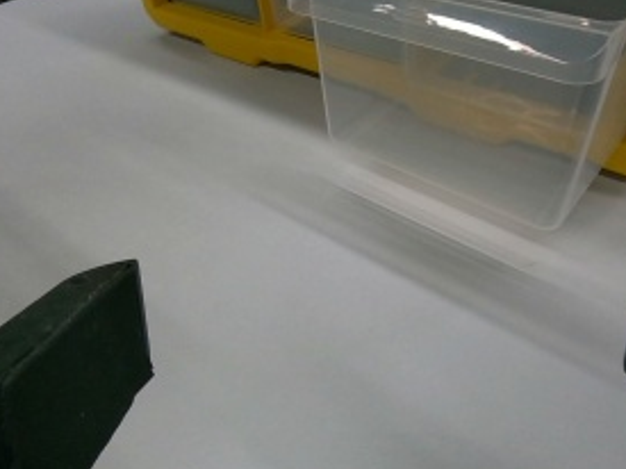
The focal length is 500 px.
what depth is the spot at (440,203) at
234 millimeters
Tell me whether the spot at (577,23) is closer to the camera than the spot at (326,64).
yes
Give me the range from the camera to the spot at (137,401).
178 millimeters
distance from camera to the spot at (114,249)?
239 millimeters
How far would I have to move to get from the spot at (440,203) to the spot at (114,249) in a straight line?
156 millimeters
